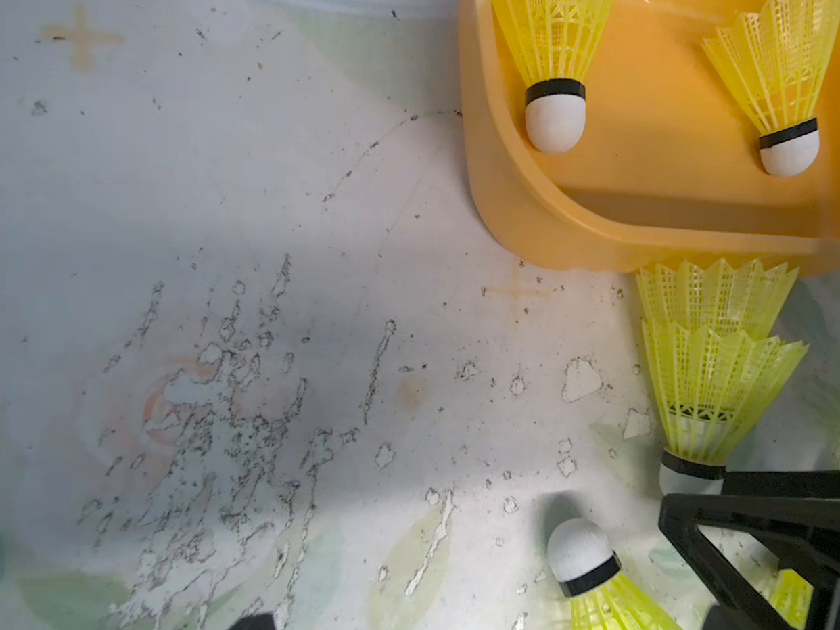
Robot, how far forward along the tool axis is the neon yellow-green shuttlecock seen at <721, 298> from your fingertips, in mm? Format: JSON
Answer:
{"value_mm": 113}
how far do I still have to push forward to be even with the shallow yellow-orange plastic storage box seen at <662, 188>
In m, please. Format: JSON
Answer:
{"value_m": 0.185}
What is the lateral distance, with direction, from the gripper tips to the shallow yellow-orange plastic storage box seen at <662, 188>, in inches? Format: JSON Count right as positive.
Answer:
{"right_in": 3.6}
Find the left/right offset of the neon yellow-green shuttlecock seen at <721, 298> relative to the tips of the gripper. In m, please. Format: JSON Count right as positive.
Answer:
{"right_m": 0.095}
